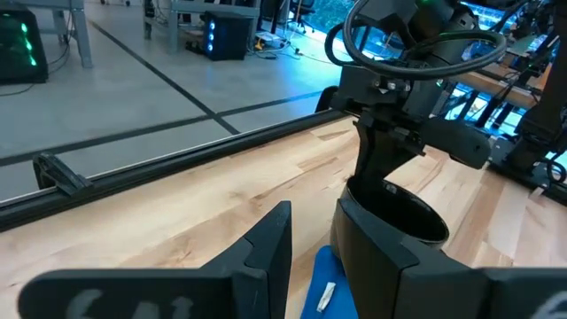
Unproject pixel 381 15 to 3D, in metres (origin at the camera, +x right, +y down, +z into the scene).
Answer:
(0.083, -0.129, 0.251)

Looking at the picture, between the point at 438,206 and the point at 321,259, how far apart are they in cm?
27.1

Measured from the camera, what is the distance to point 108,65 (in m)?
2.710

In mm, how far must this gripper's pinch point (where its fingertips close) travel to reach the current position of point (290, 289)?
221

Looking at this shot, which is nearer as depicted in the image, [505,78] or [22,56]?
[505,78]

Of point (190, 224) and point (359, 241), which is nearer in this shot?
point (359, 241)

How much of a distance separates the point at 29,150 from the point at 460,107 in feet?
10.990

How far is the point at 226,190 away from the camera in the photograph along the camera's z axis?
39.8 cm

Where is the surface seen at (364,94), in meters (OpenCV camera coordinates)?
(0.077, -0.067, 0.281)

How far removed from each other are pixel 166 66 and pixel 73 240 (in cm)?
315.0

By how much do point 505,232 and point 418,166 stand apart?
0.609 feet

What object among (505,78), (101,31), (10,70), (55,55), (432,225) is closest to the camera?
(432,225)

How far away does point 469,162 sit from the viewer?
0.819 feet

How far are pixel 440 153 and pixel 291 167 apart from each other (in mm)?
401

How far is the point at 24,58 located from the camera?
204.8cm

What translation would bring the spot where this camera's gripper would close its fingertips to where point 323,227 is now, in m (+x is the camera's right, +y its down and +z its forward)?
(0.040, 0.068, 0.276)

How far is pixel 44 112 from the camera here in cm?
187.7

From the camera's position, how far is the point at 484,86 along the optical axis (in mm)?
1717

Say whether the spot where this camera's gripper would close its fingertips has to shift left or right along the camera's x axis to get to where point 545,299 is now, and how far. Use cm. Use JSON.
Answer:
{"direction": "right", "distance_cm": 2.2}

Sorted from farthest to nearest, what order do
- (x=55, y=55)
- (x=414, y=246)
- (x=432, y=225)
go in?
(x=55, y=55) > (x=432, y=225) > (x=414, y=246)

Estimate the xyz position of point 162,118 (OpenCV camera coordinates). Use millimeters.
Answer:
(-934, -332, 2155)

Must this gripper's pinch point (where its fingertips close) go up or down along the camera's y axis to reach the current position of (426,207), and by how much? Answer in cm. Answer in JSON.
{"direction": "down", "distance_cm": 3.1}

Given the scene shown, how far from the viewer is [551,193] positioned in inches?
23.99

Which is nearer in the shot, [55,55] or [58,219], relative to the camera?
[58,219]

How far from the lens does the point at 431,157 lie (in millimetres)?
639

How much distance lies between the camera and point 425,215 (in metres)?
0.312

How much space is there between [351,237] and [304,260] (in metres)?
0.262
